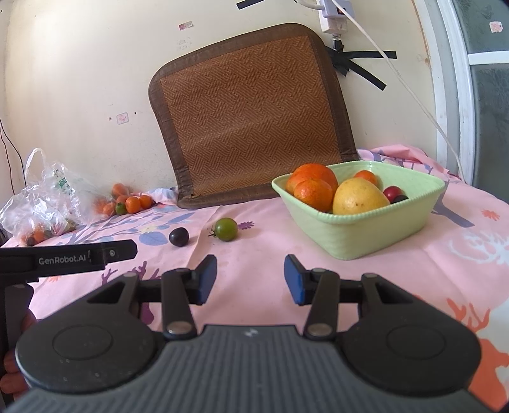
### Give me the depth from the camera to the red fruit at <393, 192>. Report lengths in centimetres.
25.7

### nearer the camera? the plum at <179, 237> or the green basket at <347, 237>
green basket

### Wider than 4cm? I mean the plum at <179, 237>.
No.

